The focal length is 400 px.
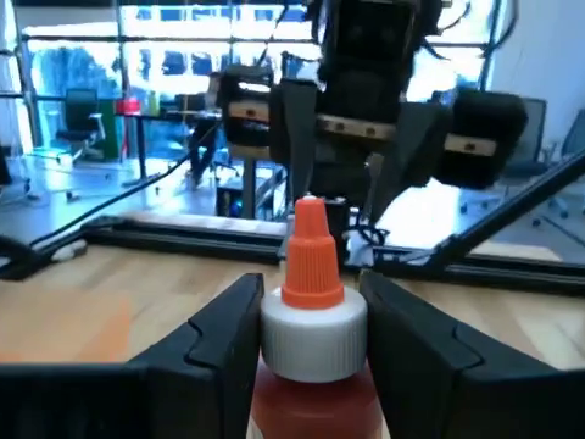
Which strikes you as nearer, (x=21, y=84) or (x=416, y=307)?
(x=416, y=307)

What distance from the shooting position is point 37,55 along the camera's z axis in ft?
13.556

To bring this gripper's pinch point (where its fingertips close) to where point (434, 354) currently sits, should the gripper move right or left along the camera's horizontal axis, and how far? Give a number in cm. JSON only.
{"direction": "right", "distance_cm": 1.7}

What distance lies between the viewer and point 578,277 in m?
0.511

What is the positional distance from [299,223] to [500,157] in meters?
0.197

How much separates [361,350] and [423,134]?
16.4 cm

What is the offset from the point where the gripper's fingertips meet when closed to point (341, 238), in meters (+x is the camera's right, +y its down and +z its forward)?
(0.059, 0.005, 0.417)

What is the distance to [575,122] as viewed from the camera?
3621 mm

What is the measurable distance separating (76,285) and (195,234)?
0.198 meters

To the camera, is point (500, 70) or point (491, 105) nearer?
point (491, 105)

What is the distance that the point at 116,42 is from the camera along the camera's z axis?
408.6 cm

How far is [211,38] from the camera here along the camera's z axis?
4.057m

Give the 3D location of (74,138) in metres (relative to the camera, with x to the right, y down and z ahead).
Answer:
(-2.497, -0.931, 4.425)

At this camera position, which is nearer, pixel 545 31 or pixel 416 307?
pixel 416 307

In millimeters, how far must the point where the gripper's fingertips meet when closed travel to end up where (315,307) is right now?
19

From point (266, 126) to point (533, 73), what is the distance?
159.61 inches

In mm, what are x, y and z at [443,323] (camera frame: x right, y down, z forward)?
(28, 19, 74)

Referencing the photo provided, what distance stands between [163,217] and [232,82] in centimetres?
52.2

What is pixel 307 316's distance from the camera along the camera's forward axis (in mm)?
88

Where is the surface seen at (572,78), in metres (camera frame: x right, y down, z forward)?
(2.442, -1.230, 3.517)

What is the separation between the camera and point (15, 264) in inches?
18.46

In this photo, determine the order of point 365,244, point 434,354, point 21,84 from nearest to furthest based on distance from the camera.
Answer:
point 434,354 < point 365,244 < point 21,84

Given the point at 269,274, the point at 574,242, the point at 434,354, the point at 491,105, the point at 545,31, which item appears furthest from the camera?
the point at 545,31

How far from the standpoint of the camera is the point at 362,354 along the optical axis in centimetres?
9.2

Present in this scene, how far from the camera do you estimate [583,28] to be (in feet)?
11.100

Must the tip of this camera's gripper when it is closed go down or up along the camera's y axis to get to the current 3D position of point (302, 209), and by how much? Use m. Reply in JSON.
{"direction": "up", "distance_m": 0.023}

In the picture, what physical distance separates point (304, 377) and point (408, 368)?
24 millimetres
